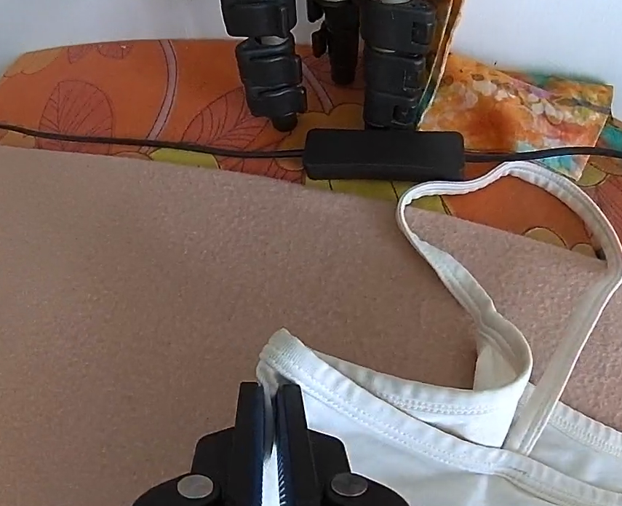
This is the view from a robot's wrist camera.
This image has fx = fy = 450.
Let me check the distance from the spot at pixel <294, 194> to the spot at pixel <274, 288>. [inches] 1.7 in.
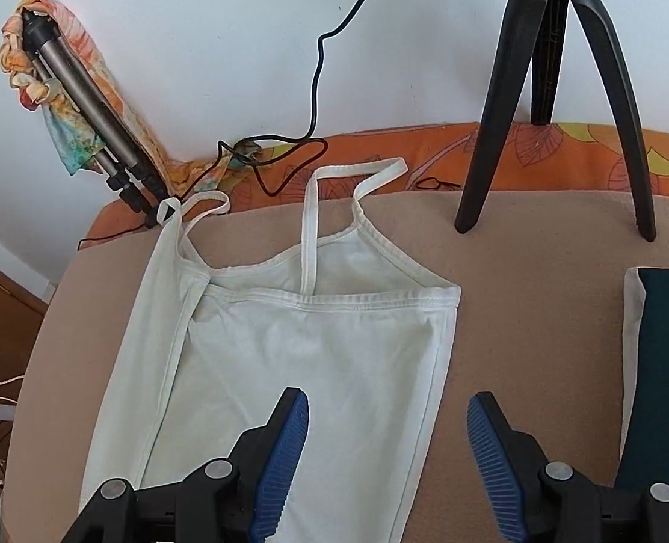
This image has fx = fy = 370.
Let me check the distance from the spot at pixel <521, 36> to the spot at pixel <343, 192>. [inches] 7.3 in.
